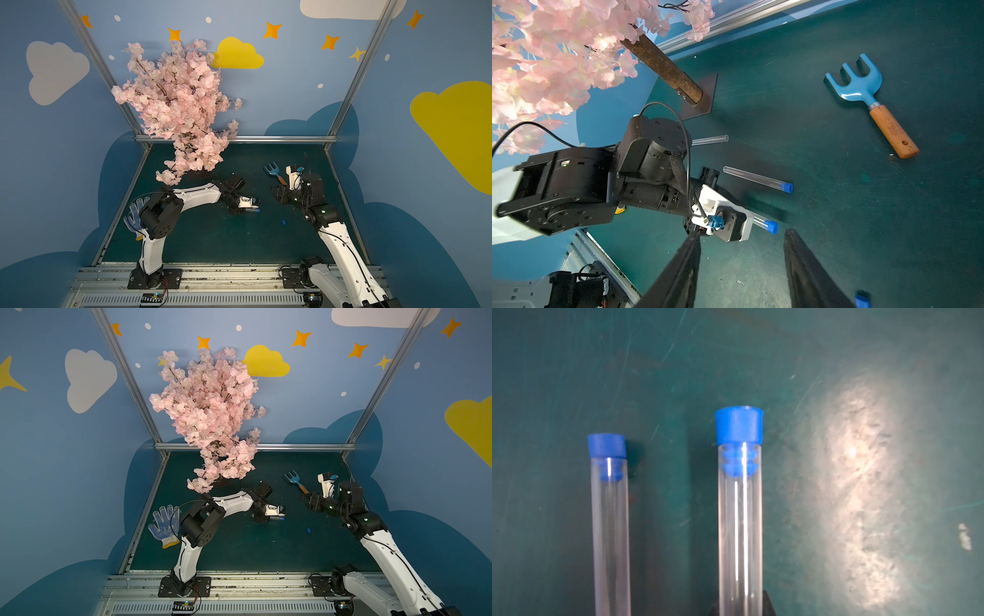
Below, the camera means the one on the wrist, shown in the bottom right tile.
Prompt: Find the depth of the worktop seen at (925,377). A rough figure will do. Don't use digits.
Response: four inches

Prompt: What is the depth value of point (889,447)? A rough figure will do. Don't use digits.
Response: four inches

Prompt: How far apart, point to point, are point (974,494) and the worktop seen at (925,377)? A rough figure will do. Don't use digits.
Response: two inches

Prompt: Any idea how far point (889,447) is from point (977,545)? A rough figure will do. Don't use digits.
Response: two inches

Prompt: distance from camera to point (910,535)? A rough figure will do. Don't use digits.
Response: four inches

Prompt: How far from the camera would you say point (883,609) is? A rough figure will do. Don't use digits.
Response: four inches

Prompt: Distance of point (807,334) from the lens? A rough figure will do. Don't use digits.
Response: four inches

